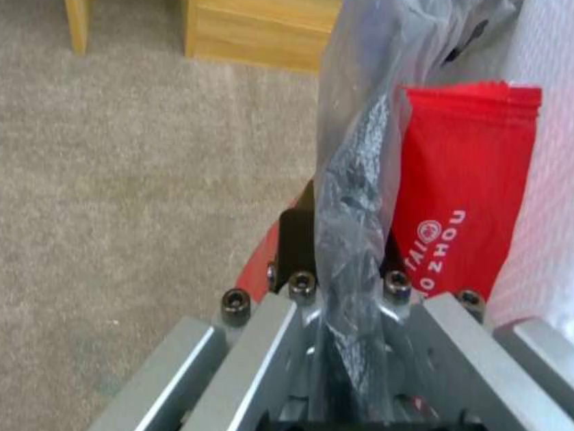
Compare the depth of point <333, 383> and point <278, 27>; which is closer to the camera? point <333, 383>
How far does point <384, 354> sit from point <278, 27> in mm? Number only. 674
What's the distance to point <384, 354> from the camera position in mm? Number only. 90
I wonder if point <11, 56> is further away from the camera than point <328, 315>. Yes
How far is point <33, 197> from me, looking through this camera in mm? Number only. 474
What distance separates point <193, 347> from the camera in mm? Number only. 76
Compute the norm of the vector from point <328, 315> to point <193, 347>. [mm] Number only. 36
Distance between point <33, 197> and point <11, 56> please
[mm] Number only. 222
